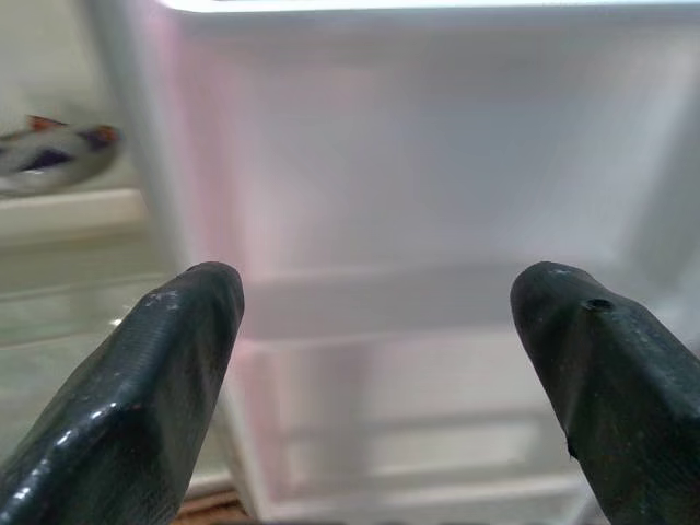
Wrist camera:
Would you say point x=651, y=448 is behind point x=628, y=233, depth-wise, from the camera's view? True or false?
Answer:
False
closer to camera: point x=228, y=289 or point x=141, y=462?
Answer:
point x=141, y=462
Could you check if point x=642, y=220 is closer to the camera than 20 inches? True or false?
Answer:
True
What's the as-the-crow-flies distance from point x=660, y=328 to point x=141, y=462, in inches? Leave out the unit.
Answer:
3.1
Camera distance of point x=164, y=103, in inches? Leave out the unit.
Answer:
8.5
What's the depth of point x=660, y=328 in this frame, in inches? Leave out the unit.
Answer:
2.7
Taking depth into account, what's the distance between point x=628, y=233 and point x=164, y=103, in inches? Leave out the unit.
Answer:
12.5
